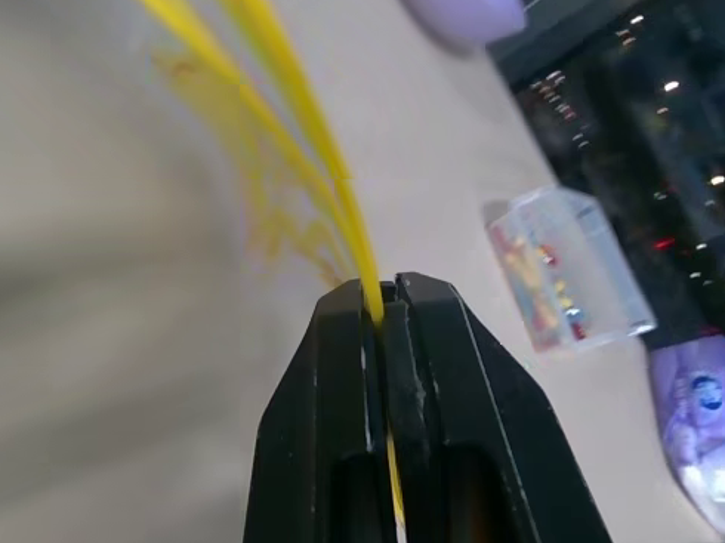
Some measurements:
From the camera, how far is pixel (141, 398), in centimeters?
14.8 cm, roughly.
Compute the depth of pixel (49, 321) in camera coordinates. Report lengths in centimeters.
Close to 13.9 cm.
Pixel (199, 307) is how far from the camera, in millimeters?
Close to 174 mm.
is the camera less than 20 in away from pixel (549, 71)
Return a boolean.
false
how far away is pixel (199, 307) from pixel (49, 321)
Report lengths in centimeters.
About 4.5 cm.
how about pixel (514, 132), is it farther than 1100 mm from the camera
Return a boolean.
false
